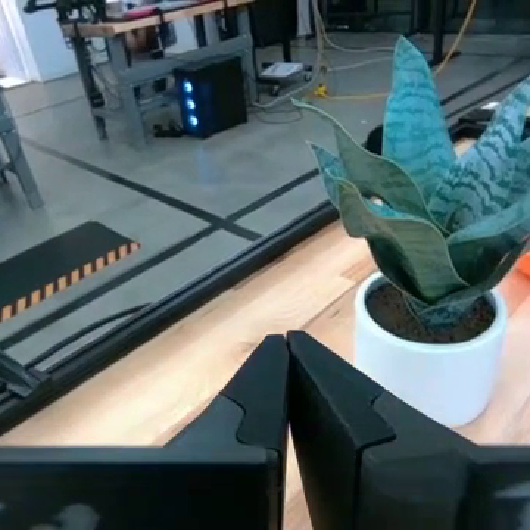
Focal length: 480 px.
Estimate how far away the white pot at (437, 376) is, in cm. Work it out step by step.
True size ≈ 9.0 cm
Edge pixels: (355, 340), (497, 362)
Size in pixels = √((497 - 355)² + (362 - 340)²) = 144 px
Distance = focal length × true size / size in pixels = 480 × 9.0 / 144 = 30.0 cm
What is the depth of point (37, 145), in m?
3.809
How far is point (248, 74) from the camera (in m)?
3.545
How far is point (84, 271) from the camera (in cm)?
211.2
